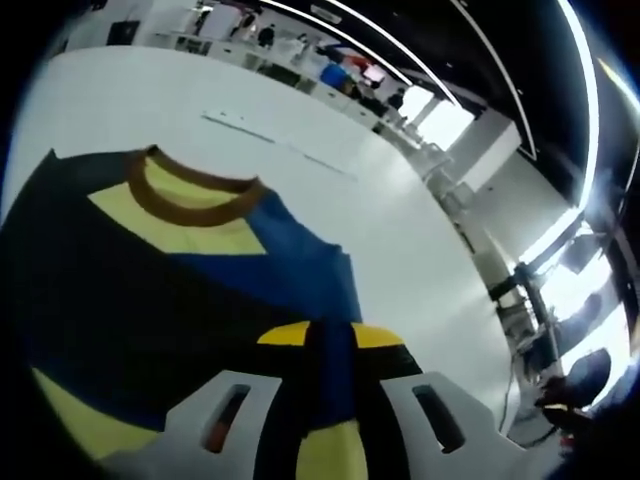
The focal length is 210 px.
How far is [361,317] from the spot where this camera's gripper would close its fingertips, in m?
0.064

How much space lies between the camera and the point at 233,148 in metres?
0.234

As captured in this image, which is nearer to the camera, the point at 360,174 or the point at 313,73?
the point at 360,174

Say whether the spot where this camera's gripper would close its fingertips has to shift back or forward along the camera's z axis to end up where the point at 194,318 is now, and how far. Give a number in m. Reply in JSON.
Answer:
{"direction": "back", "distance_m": 0.024}

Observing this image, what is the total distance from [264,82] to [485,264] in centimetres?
221.0

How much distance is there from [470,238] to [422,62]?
448.1cm

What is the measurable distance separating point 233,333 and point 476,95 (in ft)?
18.640

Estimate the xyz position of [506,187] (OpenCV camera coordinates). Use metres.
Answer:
(3.948, -1.030, 3.380)

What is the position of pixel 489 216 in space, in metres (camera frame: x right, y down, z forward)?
(3.562, -0.386, 3.692)

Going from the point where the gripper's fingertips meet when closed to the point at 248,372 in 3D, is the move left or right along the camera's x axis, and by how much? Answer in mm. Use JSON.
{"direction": "left", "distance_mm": 27}

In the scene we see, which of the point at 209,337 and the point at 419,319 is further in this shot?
the point at 419,319

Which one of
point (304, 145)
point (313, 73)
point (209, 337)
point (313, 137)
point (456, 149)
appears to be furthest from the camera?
point (456, 149)

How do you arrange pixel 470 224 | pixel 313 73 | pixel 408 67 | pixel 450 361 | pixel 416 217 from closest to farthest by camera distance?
pixel 450 361 → pixel 416 217 → pixel 313 73 → pixel 470 224 → pixel 408 67

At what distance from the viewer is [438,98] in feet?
17.515

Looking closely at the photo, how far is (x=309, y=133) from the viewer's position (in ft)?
1.349

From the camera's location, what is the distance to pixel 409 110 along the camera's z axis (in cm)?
608.9

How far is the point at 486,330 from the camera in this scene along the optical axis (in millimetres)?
321

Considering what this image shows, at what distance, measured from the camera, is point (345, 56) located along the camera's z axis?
4.480 metres

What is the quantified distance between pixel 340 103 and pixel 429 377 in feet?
7.544

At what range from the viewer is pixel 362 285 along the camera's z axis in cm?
20.8

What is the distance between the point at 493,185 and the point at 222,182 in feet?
17.476

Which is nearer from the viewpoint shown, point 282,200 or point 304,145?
point 282,200

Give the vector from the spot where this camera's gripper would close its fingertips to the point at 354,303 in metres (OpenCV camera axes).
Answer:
(0.026, 0.011, 0.056)

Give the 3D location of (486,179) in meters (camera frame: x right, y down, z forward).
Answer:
(3.234, -1.114, 3.351)

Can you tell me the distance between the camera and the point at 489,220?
367.5 centimetres

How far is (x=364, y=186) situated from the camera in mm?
379

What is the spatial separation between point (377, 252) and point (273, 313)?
0.166 meters
